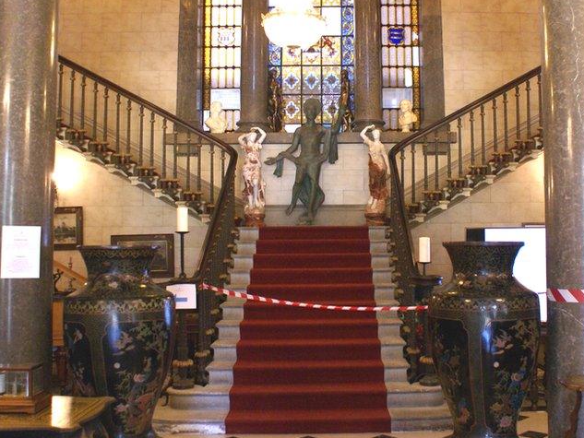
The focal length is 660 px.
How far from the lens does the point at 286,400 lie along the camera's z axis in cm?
546

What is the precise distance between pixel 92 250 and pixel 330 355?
8.62 feet

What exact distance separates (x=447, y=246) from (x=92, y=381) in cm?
231

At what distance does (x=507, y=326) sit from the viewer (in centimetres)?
385

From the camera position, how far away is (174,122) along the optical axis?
28.2 feet

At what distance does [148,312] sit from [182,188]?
6002 mm

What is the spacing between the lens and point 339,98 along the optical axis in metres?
12.1

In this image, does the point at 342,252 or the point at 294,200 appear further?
the point at 294,200

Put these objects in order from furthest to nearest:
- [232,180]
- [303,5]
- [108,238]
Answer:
1. [108,238]
2. [232,180]
3. [303,5]

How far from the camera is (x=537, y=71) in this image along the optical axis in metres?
8.45

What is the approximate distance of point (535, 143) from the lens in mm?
8489

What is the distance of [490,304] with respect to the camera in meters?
3.86

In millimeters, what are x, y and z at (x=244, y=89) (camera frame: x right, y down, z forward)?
(-809, -2204, 11451)

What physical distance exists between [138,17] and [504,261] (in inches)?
370

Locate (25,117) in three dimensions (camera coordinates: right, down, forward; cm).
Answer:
(-170, -65, 442)

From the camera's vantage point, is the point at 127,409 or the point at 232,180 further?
the point at 232,180

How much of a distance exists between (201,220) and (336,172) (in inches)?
99.6

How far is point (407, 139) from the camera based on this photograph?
817 cm

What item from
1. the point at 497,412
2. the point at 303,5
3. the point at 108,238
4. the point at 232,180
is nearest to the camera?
the point at 497,412

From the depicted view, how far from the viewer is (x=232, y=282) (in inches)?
292

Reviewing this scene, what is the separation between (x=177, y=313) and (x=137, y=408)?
5.77 feet

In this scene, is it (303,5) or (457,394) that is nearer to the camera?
(457,394)

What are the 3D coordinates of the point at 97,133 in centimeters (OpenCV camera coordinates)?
(-322, -143, 1137)
